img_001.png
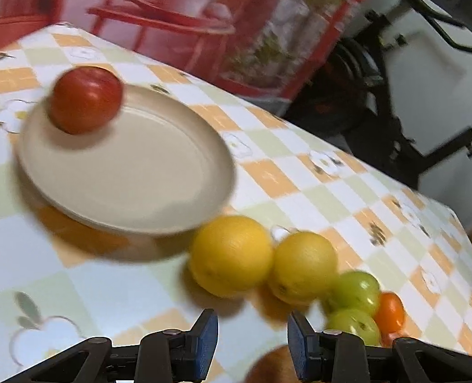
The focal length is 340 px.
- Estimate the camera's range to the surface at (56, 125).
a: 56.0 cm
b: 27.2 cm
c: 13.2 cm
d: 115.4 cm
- b
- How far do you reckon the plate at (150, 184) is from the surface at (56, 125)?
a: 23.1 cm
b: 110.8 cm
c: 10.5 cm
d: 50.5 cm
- c
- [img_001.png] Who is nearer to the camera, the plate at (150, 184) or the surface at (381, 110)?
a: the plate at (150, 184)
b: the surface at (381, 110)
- a
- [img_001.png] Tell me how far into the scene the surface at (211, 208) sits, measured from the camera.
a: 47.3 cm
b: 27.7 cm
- b
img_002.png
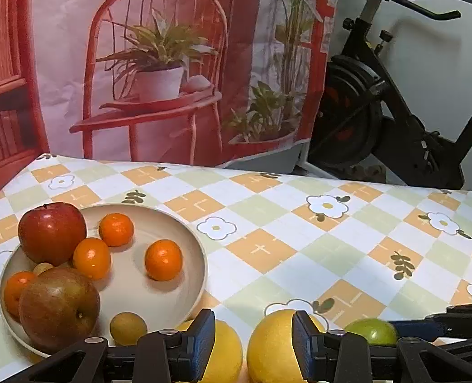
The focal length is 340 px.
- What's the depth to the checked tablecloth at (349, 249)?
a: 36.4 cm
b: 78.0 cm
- a
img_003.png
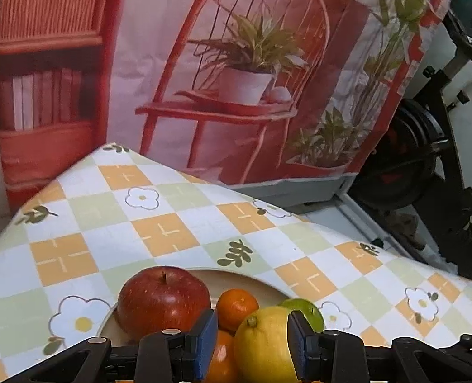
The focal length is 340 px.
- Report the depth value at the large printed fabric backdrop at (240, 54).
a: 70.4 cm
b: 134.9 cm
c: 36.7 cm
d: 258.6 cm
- a
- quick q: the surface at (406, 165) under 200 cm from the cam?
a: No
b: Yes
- b
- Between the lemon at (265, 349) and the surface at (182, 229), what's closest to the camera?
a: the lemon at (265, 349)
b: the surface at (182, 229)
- a
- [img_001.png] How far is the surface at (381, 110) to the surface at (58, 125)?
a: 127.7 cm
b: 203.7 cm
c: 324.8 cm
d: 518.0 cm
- a
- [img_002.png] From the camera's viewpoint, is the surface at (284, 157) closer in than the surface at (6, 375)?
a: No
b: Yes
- a
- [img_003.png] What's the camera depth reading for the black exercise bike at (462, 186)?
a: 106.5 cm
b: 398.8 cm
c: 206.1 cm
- a
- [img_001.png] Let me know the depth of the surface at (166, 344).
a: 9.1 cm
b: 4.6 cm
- a
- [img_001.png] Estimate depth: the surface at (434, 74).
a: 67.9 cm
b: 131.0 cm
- b
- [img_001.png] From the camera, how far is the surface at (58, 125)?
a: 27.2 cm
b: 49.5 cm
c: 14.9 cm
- a
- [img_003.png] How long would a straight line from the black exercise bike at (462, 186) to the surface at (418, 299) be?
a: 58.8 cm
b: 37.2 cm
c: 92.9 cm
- c
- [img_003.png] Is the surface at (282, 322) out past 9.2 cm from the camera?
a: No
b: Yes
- b
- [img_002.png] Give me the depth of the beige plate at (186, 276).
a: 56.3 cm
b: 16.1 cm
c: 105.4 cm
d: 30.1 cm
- d
